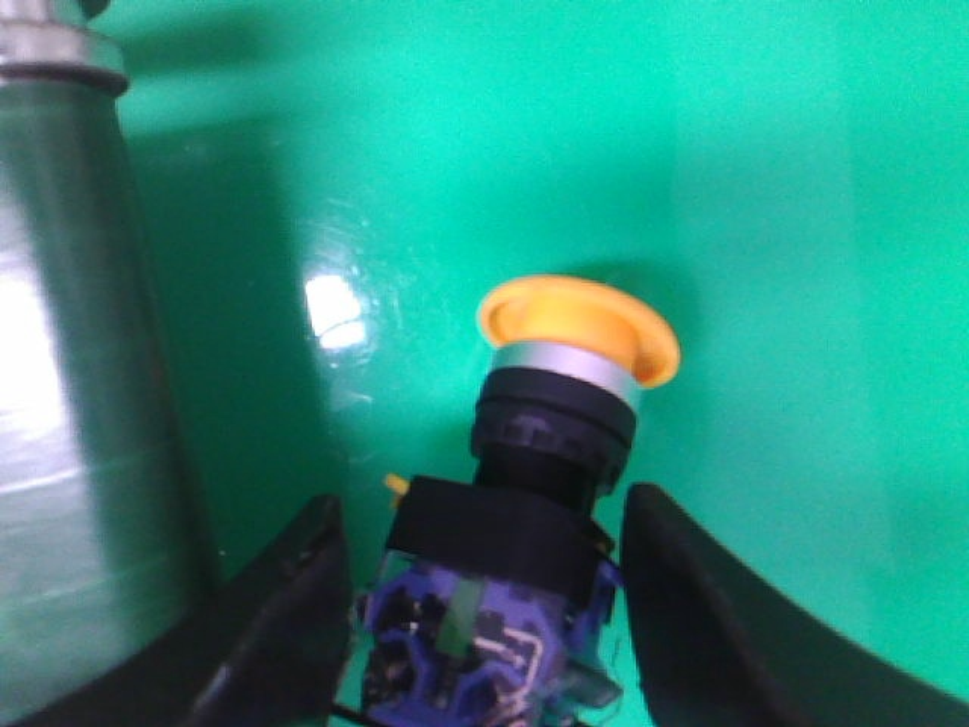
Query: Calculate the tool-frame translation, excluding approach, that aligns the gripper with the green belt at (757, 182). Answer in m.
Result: right: 0.060 m, then up: 0.046 m
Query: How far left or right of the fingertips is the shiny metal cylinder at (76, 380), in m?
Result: left: 0.056 m
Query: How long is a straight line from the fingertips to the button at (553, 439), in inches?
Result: 0.8 in
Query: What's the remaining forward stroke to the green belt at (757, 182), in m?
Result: 0.077 m
